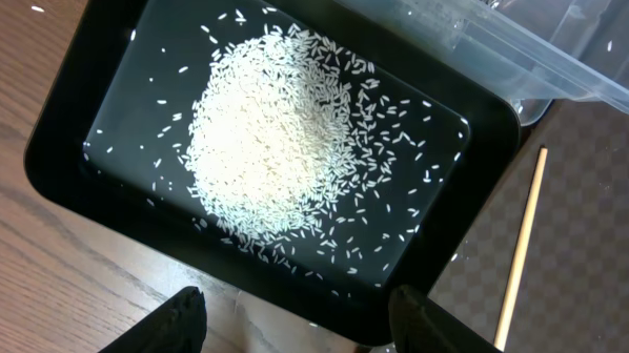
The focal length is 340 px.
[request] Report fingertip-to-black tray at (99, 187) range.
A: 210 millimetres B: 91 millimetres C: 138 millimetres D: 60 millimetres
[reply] A
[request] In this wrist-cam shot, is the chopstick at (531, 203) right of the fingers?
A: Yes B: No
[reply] A
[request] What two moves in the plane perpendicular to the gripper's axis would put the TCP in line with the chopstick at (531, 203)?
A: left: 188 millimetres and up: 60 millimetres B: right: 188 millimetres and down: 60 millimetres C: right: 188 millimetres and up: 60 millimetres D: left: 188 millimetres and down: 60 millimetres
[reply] B
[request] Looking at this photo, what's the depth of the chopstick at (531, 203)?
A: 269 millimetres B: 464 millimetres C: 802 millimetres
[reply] A
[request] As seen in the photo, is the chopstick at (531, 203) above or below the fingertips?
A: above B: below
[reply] A
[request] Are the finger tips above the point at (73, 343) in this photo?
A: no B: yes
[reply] B
